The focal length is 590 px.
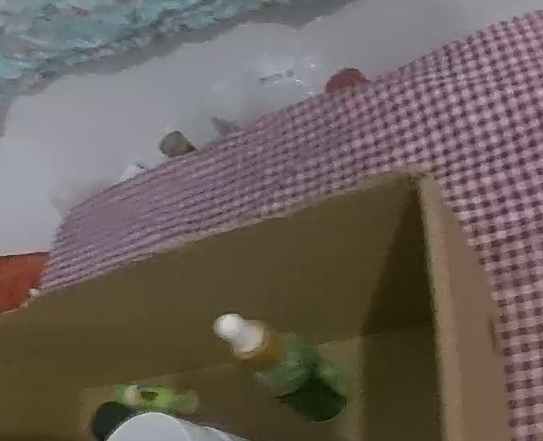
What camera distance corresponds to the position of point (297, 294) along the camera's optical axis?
28.7 centimetres

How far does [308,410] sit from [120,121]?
2.951 feet

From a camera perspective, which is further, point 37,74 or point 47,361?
point 37,74

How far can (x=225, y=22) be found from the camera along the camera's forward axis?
0.91 metres

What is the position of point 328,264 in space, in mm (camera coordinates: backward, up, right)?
(-265, -19, 25)

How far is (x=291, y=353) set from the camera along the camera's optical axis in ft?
0.87

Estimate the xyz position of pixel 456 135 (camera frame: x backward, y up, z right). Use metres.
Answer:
(-0.355, 0.055, 0.114)

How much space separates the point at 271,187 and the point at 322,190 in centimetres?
4.4

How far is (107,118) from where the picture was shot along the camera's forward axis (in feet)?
3.55

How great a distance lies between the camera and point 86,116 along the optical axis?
107.7cm

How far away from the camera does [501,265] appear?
30.3cm

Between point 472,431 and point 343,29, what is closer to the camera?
point 472,431

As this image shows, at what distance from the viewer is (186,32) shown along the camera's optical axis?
3.033ft

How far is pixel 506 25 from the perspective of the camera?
37.3 cm

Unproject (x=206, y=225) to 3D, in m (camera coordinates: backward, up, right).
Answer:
(-0.443, -0.004, -0.048)

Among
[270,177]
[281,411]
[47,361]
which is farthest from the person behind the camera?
[270,177]

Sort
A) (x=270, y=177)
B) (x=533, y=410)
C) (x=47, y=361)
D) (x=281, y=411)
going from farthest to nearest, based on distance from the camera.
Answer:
(x=270, y=177) → (x=47, y=361) → (x=281, y=411) → (x=533, y=410)

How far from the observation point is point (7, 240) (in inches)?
41.82

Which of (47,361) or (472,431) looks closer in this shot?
(472,431)

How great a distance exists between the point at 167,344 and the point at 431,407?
157 mm

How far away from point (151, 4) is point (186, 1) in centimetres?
5.3

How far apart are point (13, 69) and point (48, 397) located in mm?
764

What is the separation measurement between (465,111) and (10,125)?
3.206 feet
